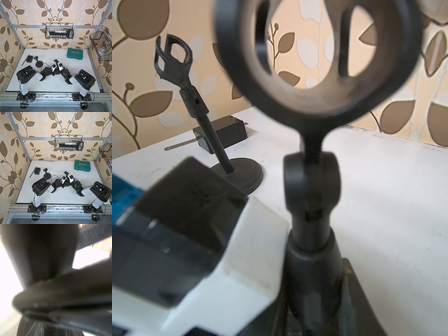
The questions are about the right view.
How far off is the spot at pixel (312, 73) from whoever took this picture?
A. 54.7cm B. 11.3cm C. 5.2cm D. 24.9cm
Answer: A
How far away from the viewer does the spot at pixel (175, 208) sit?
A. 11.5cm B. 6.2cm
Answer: B
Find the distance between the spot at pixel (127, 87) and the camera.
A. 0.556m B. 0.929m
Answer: A
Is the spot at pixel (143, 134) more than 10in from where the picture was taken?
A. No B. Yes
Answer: B
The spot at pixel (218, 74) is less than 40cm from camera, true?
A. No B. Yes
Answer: A
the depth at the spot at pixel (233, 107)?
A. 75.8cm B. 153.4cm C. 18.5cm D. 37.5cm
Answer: A
